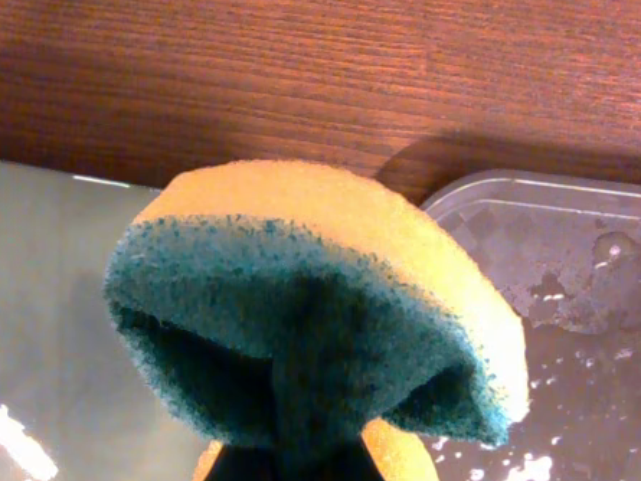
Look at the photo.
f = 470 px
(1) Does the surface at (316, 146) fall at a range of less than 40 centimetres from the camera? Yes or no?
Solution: yes
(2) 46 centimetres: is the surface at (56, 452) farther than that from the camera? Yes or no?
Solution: no
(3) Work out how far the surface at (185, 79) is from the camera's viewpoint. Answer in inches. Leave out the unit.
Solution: 7.9
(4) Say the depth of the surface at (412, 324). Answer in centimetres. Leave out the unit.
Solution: 6.9
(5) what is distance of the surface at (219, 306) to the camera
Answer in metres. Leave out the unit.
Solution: 0.073
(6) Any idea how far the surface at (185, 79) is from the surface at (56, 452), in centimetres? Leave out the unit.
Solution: 20.1
